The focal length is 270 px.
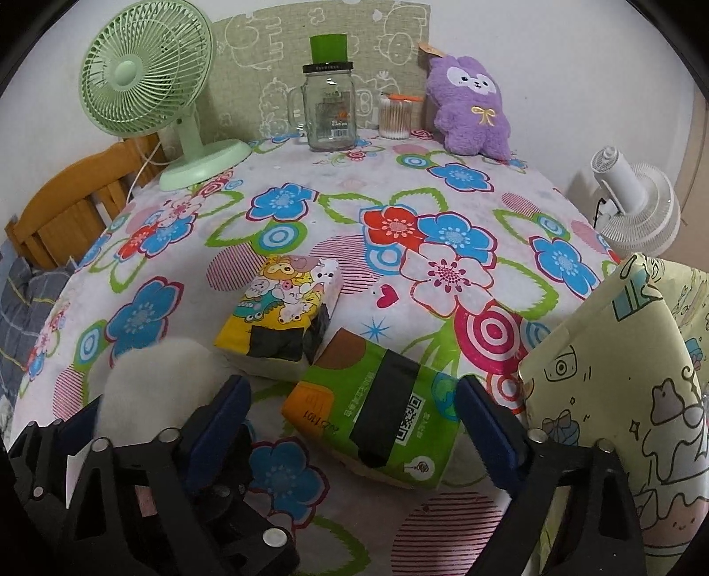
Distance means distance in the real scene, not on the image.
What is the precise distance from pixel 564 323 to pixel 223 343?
0.527ft

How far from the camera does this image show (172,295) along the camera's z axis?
7.27 inches

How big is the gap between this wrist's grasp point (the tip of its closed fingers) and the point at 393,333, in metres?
0.041

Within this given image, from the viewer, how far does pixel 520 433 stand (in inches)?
2.54

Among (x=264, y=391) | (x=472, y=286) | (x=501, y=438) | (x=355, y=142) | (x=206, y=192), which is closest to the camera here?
(x=501, y=438)

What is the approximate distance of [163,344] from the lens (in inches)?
5.85

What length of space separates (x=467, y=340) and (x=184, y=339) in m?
0.180

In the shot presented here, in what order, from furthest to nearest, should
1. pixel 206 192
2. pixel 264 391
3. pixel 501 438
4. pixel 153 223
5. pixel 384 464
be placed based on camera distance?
pixel 206 192, pixel 153 223, pixel 264 391, pixel 384 464, pixel 501 438

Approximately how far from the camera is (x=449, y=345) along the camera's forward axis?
0.493 feet

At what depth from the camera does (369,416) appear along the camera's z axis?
102 millimetres

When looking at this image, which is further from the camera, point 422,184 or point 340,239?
point 422,184

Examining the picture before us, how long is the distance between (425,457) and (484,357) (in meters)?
0.077

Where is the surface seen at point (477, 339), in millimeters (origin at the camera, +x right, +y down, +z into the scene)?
(75, 21, 151)

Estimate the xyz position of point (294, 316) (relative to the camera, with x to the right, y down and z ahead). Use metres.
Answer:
(-0.030, 0.006, 0.139)

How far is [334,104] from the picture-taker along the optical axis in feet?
0.989

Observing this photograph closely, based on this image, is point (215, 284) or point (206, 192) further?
point (206, 192)

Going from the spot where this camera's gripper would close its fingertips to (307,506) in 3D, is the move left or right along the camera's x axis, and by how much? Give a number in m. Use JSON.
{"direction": "left", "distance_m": 0.021}

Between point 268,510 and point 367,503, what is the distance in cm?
4.6

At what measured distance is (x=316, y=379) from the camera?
0.113 meters

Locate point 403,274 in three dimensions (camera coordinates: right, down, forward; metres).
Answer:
(0.035, -0.020, 0.187)

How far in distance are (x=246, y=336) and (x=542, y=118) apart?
2.288 feet

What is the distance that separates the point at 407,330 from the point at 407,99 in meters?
0.378

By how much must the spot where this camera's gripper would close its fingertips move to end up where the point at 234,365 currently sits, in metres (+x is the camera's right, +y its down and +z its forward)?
(-0.067, -0.002, 0.010)

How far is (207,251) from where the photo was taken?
21.7 cm

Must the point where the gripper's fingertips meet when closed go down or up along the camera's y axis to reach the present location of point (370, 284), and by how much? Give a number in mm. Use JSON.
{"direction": "up", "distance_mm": 49}

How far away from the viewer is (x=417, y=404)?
0.344ft

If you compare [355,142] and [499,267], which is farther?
[355,142]
